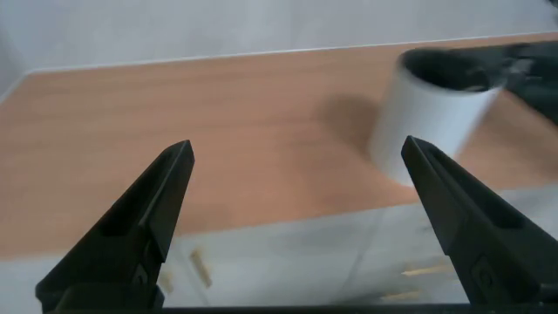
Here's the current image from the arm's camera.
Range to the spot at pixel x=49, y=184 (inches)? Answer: 20.8 in
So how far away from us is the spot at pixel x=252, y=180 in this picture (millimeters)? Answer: 546 mm
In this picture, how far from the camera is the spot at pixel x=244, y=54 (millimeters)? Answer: 903 mm
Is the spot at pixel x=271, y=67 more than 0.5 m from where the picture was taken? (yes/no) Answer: yes
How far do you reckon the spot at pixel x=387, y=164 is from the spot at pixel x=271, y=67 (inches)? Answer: 19.2 in
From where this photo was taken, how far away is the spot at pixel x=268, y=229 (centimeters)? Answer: 50.9 cm
